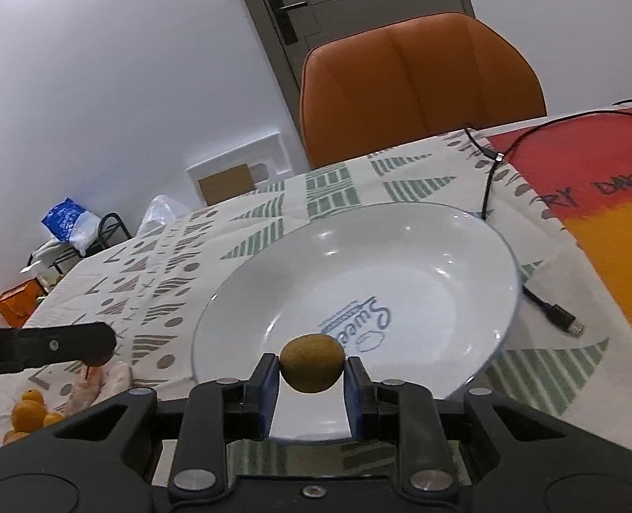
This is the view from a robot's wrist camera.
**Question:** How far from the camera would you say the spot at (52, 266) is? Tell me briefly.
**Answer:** The depth of the spot at (52, 266) is 74.0 in.

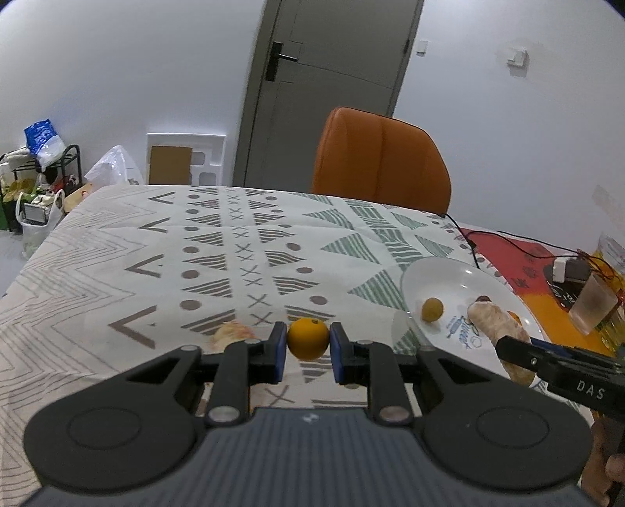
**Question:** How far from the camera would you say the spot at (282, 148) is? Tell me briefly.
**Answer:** The depth of the spot at (282, 148) is 62.5 in.

